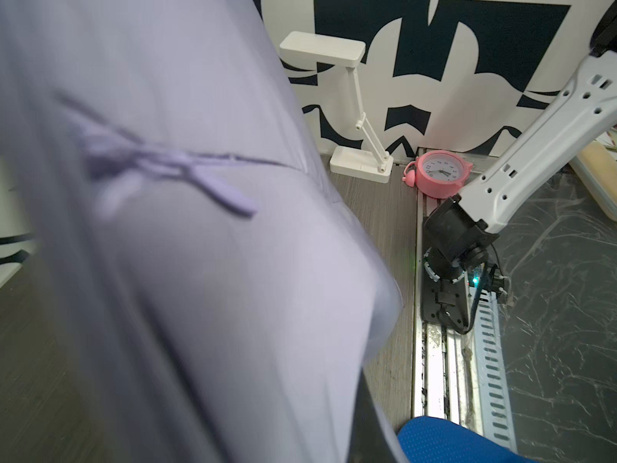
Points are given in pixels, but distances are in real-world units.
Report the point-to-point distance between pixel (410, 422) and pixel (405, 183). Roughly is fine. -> ~42 centimetres
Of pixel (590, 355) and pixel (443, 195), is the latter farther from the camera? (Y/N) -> Y
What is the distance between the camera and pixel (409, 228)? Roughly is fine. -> ~50 centimetres
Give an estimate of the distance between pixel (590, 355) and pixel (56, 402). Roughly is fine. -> ~76 centimetres
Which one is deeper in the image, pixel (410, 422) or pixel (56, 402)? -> pixel (56, 402)
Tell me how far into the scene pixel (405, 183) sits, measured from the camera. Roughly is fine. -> ~57 centimetres
